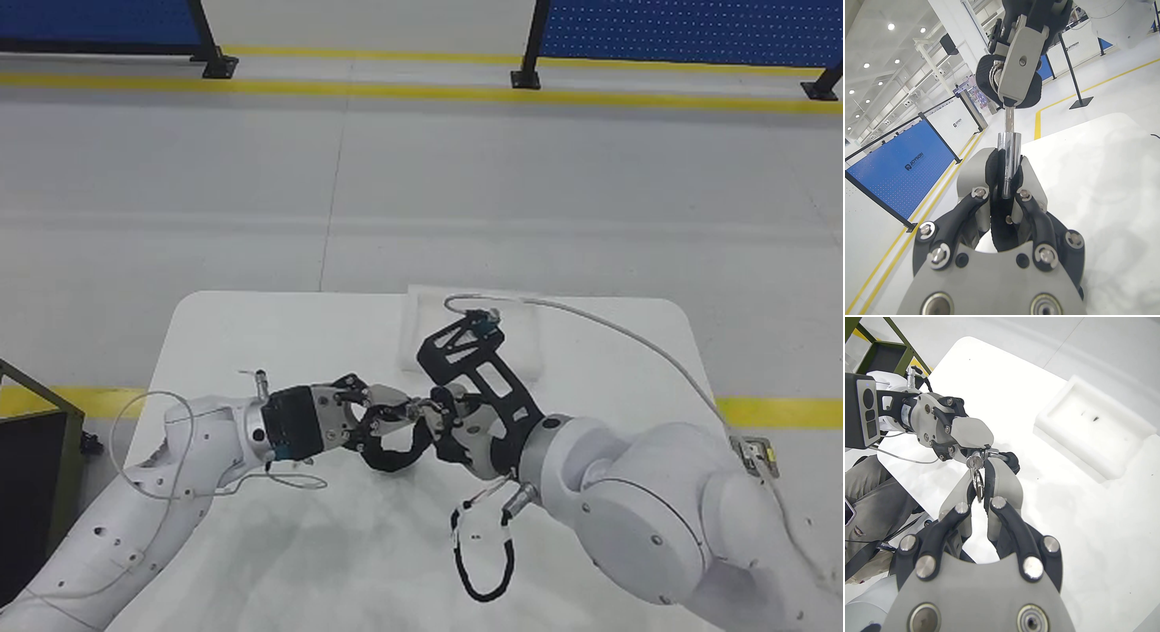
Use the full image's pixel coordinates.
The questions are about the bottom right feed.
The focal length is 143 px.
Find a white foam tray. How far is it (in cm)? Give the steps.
Pixel: (1097, 466)
Edge pixels: (1075, 455), (1113, 399)
Span in pixels = sqrt((1113 - 1075)^2 + (455 - 399)^2) = 68 px
Real span: about 16.9 cm
Depth = focal length * real span / span in pixels = 143 * 16.9 / 68 = 35.5 cm
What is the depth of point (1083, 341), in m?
1.013
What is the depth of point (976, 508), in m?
0.443
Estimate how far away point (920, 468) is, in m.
0.500
